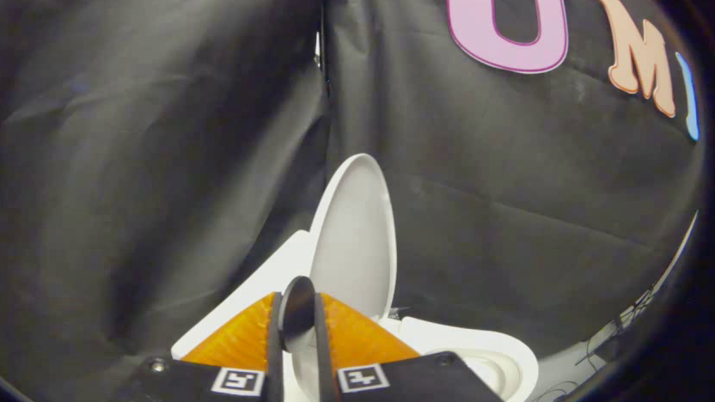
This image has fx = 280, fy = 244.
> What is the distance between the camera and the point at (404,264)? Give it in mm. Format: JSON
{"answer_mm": 672}
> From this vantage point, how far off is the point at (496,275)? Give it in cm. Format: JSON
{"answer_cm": 61.0}
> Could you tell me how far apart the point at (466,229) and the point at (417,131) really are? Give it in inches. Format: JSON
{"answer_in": 10.7}
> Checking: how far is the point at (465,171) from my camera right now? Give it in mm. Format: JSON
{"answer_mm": 559}
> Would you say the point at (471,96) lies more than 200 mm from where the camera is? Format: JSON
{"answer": true}
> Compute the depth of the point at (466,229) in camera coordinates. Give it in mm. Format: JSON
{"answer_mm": 598}
